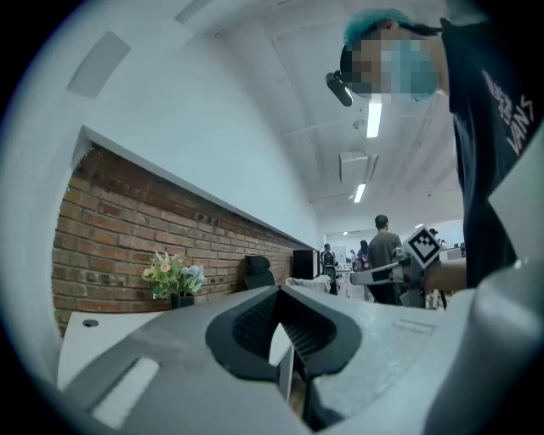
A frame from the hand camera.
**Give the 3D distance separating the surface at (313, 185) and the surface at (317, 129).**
1.69 metres.

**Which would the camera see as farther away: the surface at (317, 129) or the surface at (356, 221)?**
The surface at (356, 221).

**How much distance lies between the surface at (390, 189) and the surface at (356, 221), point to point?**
1.56 metres.

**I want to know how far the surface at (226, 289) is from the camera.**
0.86 metres.

